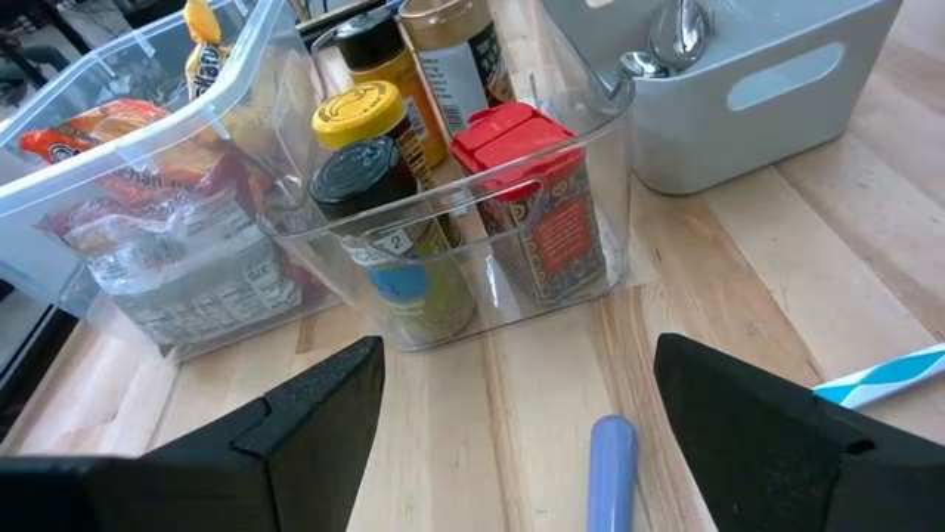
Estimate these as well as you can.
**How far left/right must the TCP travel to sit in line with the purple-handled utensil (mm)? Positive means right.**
+44

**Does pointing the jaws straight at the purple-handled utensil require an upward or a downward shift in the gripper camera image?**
down

